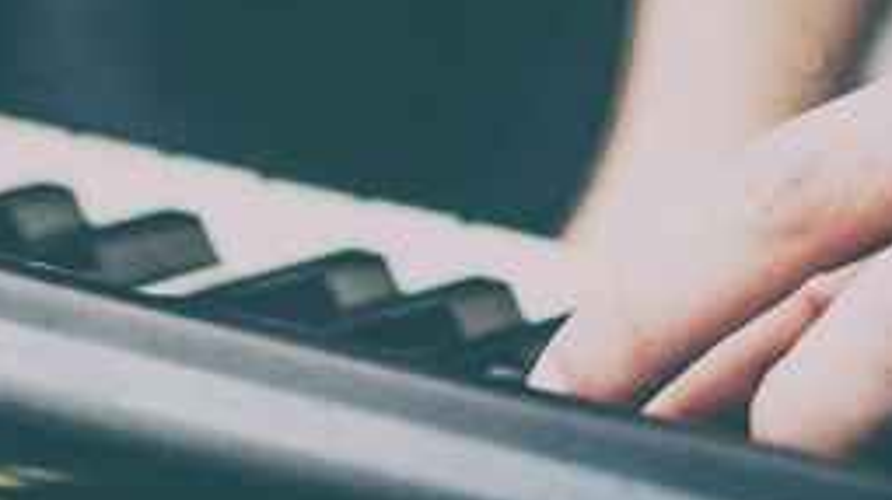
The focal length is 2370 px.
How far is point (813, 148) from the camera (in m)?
0.48
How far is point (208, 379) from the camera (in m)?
0.43
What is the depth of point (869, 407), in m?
0.46
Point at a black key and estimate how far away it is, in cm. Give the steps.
Position in the image: (309, 291)
Edge pixels: (197, 302), (393, 281)
Span in the image = √((393 - 197)² + (302 - 281)²) = 197 px
Real span ≈ 4.5 cm
Distance from the camera = focal length × real span / span in the image = 2370 × 4.5 / 197 = 54.1 cm
